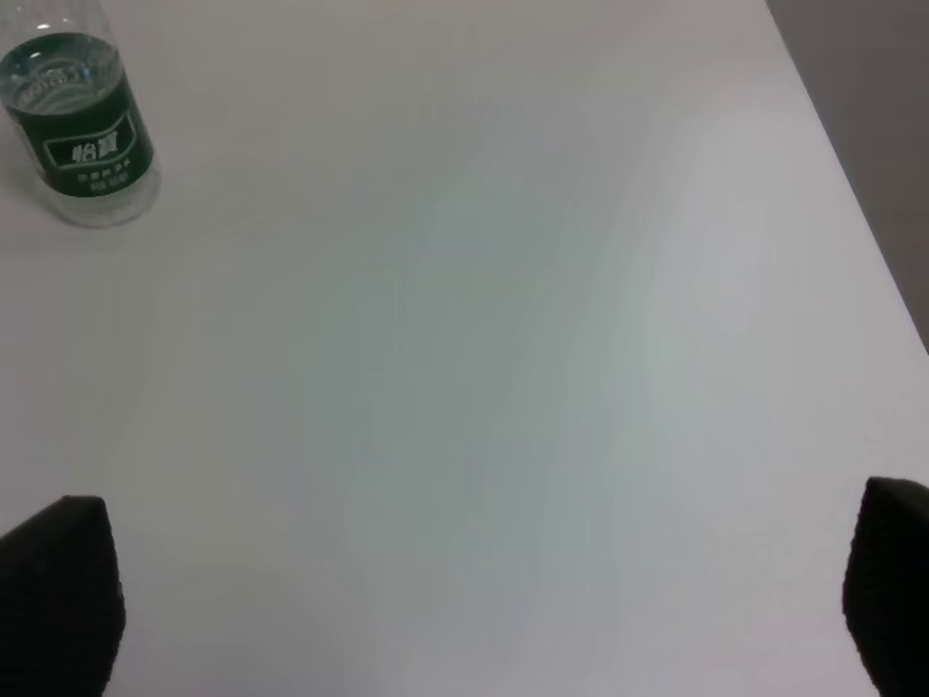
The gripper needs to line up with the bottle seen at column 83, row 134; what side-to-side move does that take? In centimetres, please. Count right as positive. -18
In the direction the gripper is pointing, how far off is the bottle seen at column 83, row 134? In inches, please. 13
